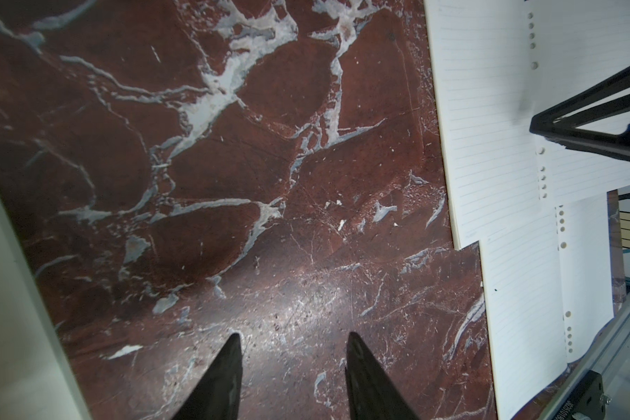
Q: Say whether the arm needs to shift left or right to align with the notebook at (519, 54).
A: Right
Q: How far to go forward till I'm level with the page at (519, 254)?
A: 14 cm
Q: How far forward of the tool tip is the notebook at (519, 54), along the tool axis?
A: 22 cm
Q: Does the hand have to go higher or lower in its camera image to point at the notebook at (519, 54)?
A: Up
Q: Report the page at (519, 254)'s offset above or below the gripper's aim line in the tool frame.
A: Down by 7 cm
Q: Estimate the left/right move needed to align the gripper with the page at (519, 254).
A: Right by 25 cm
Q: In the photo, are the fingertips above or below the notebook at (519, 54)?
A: Below
